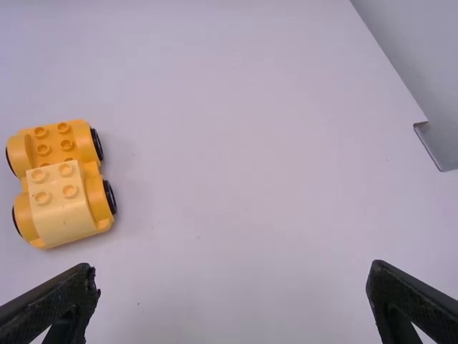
Operator: Where does the pale yellow block sit, left or right, with respect to the gripper?
(A) right (B) left
Robot: (B)
Operator: Where does the car sit, left or right, with respect to the gripper?
(A) right (B) left
Robot: (B)
Operator: Along the approach axis only, how far from the fingertips to the car?
(A) 3.6 inches (B) 7.2 inches (C) 14.5 inches
Robot: (A)
